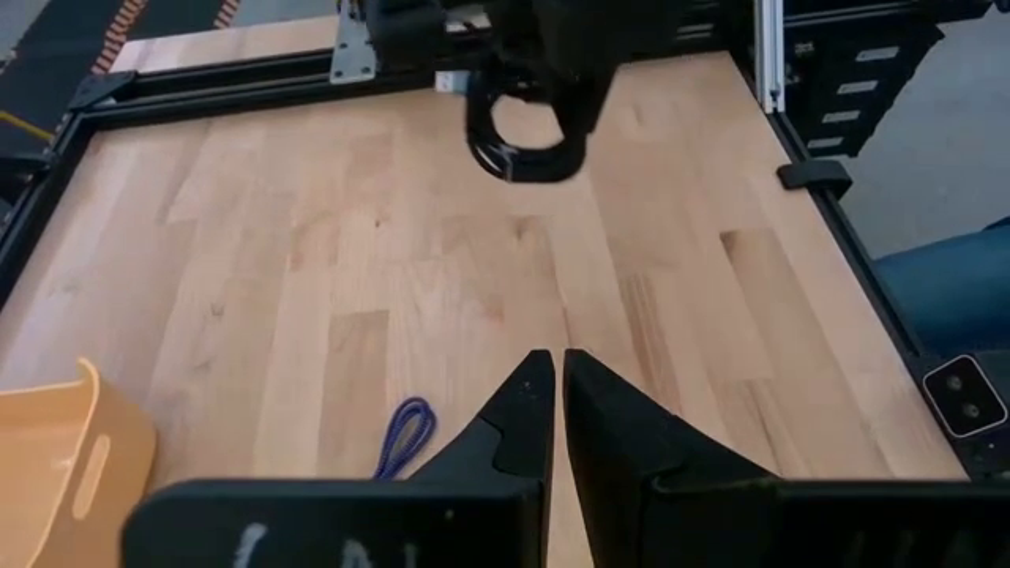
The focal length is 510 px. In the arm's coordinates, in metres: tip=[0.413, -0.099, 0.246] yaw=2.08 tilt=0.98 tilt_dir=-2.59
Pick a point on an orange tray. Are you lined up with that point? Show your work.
Orange tray: at (86, 456)
Where the gripper would land if it went straight down: (552, 561)
Gap right in the picture ≈ -0.267 m
Gap up in the picture ≈ 0.046 m
Picture right, in the arm's axes = (cos(yaw), sin(yaw)) = (cos(2.08), sin(2.08)) = (-0.487, 0.873)
Picture up, in the arm's axes = (-sin(yaw), cos(yaw)) = (-0.873, -0.487)
Move = gap right * picture right + gap up * picture up = -0.267 * (-0.487, 0.873) + 0.046 * (-0.873, -0.487) = (0.090, -0.255) m
Target = tip + move = (0.413, -0.099) + (0.090, -0.255) = (0.503, -0.354) m
Length of the move = sqrt(0.090^2 + (-0.255)^2) = 0.270 m
Lined up (within 0.02 m)? 0.270 >= 0.02, so no
